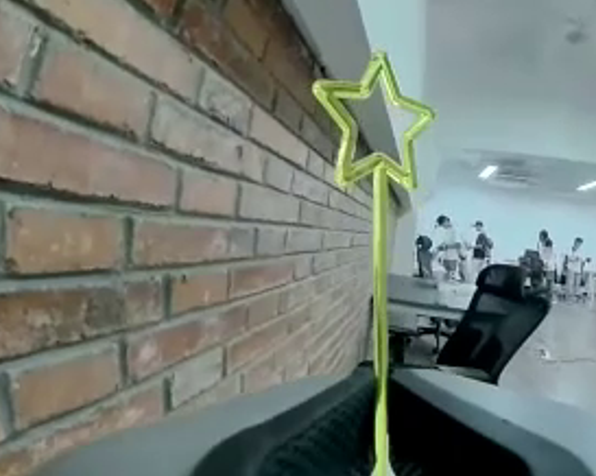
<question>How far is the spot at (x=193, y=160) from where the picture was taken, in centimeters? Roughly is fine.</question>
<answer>37 cm</answer>
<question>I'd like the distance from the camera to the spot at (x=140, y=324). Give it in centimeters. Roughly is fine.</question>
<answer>33 cm</answer>
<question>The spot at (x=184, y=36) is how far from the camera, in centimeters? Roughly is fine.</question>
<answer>31 cm</answer>
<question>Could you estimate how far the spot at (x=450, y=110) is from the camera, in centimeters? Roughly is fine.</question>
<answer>280 cm</answer>
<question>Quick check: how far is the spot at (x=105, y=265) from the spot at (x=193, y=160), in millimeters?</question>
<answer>150 mm</answer>
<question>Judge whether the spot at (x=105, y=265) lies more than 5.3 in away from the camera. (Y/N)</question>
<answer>Y</answer>
